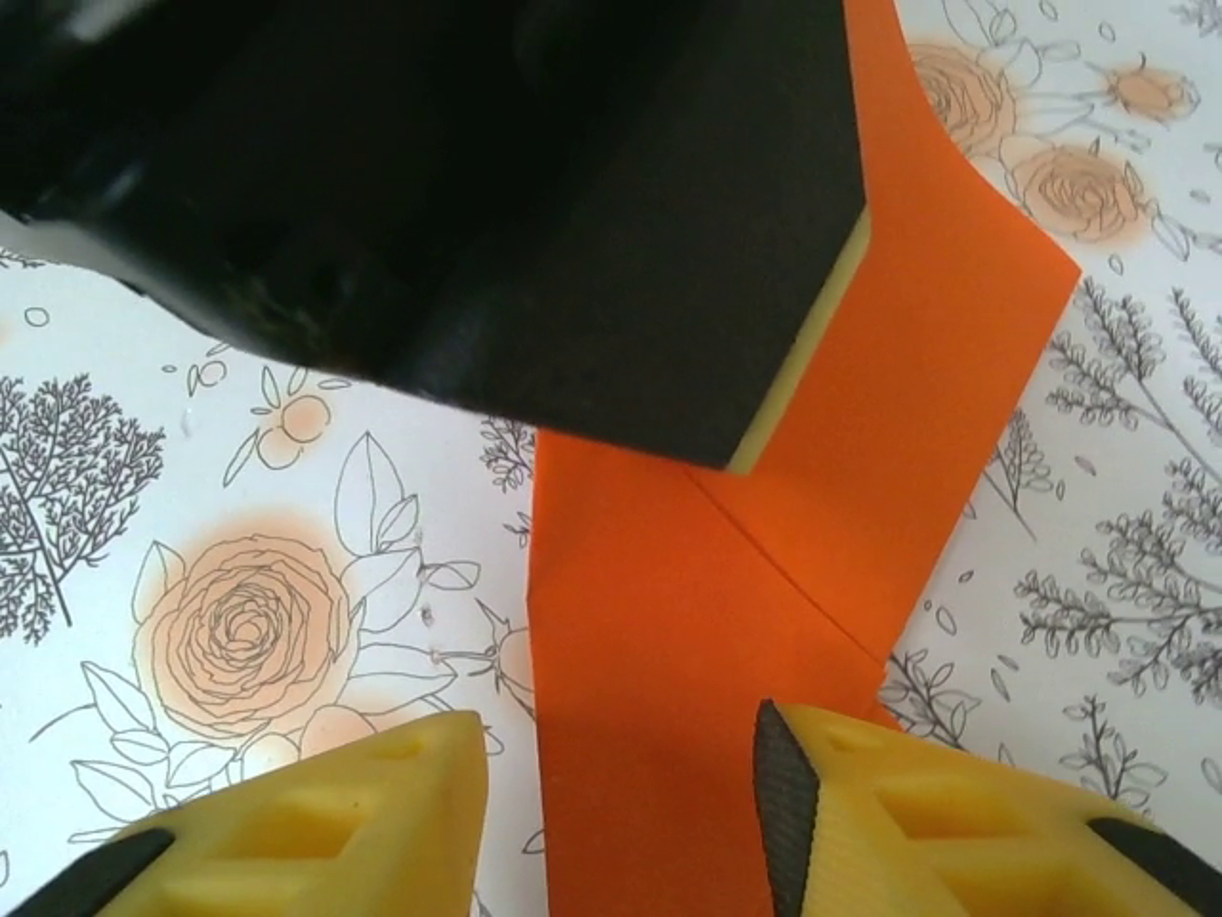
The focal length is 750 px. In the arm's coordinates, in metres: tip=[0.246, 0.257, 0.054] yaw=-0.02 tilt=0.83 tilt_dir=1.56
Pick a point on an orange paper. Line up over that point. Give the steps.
Orange paper: at (697, 593)
Going straight down, the gripper lands at: (627, 748)
Error right in the picture ≈ 0.013 m
Error up in the picture ≈ 0.027 m
Picture right, in the arm's axes = (cos(yaw), sin(yaw)) = (cos(-0.02), sin(-0.02)) = (1.000, -0.020)
Picture up, in the arm's axes = (-sin(yaw), cos(yaw)) = (0.020, 1.000)
Move = error right × picture right + error up × picture up = 0.013 × (1.000, -0.020) + 0.027 × (0.020, 1.000) = (0.014, 0.027) m
New position = tip + move = (0.246, 0.257) + (0.014, 0.027) = (0.260, 0.284) m
Distance to move = √(0.014² + 0.027²) = 0.030 m
Lined up already (within 0.02 m)? 0.030 ≥ 0.02, so no
